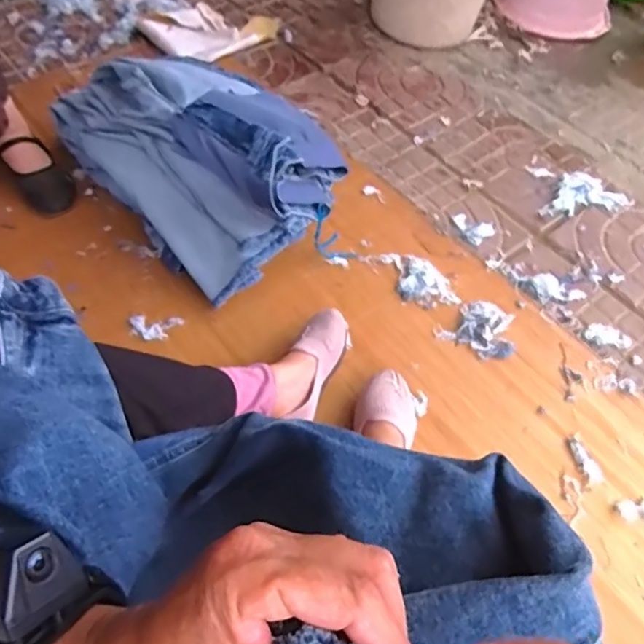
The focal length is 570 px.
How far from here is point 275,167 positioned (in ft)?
2.795

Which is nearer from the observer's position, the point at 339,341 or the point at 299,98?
the point at 339,341

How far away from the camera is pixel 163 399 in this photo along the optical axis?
0.639 meters

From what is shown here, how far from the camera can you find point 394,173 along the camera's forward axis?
1209 millimetres

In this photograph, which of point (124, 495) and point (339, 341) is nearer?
point (124, 495)

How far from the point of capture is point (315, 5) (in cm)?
169.4

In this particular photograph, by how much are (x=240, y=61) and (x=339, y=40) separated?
275mm

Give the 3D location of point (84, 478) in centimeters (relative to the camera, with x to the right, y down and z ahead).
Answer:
(-16.6, 11.0, 38.3)

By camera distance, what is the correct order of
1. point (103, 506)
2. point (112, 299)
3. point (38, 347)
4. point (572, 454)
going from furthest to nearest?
point (112, 299)
point (572, 454)
point (38, 347)
point (103, 506)

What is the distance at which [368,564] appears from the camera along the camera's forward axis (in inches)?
7.72

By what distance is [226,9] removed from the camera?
1743mm

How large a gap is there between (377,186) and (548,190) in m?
0.360

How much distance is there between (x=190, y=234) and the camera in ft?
3.116

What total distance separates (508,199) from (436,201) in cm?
14.9

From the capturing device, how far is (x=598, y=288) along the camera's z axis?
1.056 m

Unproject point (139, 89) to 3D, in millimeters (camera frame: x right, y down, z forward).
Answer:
(-309, -389, 969)

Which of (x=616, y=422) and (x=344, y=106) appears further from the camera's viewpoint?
(x=344, y=106)

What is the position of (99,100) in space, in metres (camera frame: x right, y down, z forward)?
(-0.409, -0.403, 1.047)

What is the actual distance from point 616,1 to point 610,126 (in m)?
0.686

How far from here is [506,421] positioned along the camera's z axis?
0.854 meters

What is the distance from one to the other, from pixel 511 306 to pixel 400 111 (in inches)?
24.86

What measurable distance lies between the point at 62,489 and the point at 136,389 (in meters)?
0.243

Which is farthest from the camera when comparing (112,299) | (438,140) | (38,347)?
(438,140)
